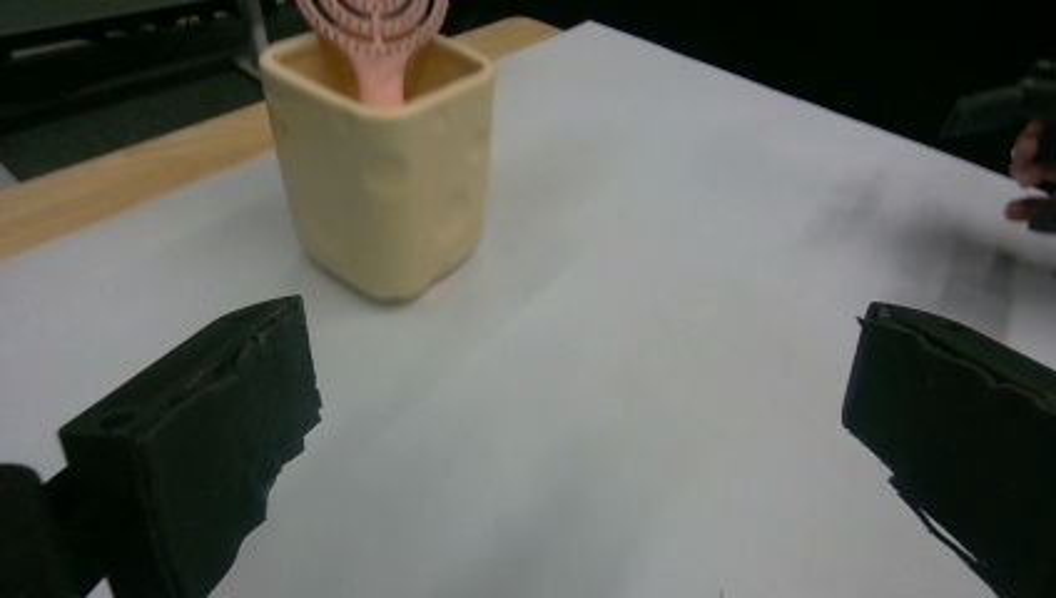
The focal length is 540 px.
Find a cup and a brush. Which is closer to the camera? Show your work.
Cup: pixel (379, 160), depth ≈ 21.6 cm
Brush: pixel (374, 31), depth ≈ 24.4 cm
Depths: 21.6 < 24.4
Closer: cup
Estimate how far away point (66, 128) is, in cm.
140.4
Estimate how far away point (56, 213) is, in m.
0.33
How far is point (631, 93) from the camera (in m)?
0.50
